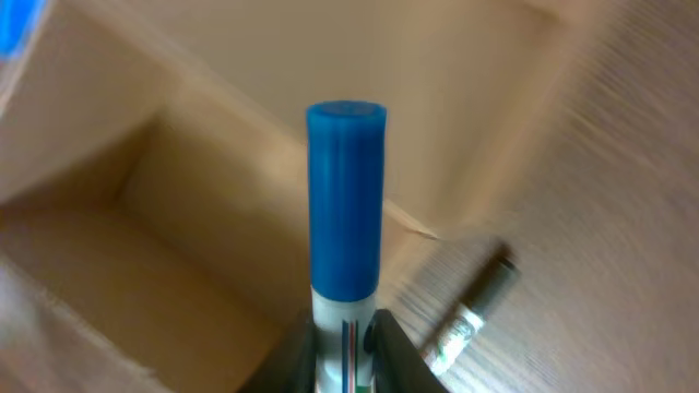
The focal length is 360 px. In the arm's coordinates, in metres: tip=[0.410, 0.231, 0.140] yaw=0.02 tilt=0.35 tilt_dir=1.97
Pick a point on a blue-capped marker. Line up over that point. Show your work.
Blue-capped marker: at (346, 207)
Spot straight below the gripper: (345, 325)
Offset right in the image ≈ 0.004 m
Offset up in the image ≈ 0.035 m
Image right, in the arm's axes = (cos(yaw), sin(yaw)) = (cos(0.02), sin(0.02)) = (1.000, 0.020)
Image up, in the arm's axes = (-sin(yaw), cos(yaw)) = (-0.020, 1.000)
Move = offset right × image right + offset up × image up = 0.004 × (1.000, 0.020) + 0.035 × (-0.020, 1.000) = (0.003, 0.035) m
New position = tip + move = (0.410, 0.231) + (0.003, 0.035) = (0.413, 0.266) m
Distance to move = √(0.003² + 0.035²) = 0.035 m
Lined up to begin with (within 0.02 m)? 0.035 ≥ 0.02, so no
